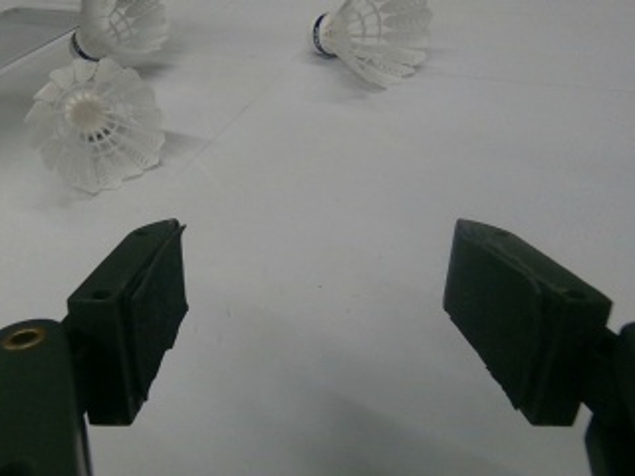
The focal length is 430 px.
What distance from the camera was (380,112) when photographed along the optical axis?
9.71 inches

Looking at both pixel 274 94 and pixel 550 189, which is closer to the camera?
pixel 550 189

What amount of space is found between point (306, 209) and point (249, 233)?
0.092 ft

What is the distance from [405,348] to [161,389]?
82 mm

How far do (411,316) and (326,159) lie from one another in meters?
0.098

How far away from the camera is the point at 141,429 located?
13.0cm

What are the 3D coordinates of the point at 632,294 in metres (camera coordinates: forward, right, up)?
(0.156, 0.107, -0.019)

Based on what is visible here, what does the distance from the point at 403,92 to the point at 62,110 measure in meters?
0.185

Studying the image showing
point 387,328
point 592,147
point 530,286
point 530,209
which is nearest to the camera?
point 530,286

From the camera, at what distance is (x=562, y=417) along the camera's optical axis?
76 millimetres

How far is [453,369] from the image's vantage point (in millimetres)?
139

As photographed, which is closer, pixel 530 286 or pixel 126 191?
pixel 530 286

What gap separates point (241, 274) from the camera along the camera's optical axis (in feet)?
0.560

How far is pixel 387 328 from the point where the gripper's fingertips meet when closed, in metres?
0.052

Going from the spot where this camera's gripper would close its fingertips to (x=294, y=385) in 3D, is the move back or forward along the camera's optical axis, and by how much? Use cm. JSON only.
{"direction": "forward", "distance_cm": 2.5}

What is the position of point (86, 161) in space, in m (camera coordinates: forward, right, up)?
(0.207, -0.116, 0.038)

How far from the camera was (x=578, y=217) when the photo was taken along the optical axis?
182 mm

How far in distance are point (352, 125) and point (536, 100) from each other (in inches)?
3.96

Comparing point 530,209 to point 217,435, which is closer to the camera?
point 217,435

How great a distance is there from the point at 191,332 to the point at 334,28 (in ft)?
0.643

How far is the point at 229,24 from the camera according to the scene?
0.362m

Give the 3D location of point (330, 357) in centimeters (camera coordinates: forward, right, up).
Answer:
(14.4, 0.4, -4.0)

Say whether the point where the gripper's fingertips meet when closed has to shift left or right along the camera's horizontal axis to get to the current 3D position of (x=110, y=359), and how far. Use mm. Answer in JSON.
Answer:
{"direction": "left", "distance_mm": 32}

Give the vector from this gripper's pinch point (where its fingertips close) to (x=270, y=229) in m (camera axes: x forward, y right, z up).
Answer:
(0.075, -0.020, 0.010)

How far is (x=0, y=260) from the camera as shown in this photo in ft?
0.607

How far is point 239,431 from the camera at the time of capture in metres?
0.129

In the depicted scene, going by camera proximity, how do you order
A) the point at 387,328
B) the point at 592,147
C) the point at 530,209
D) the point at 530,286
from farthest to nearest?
1. the point at 592,147
2. the point at 530,209
3. the point at 387,328
4. the point at 530,286
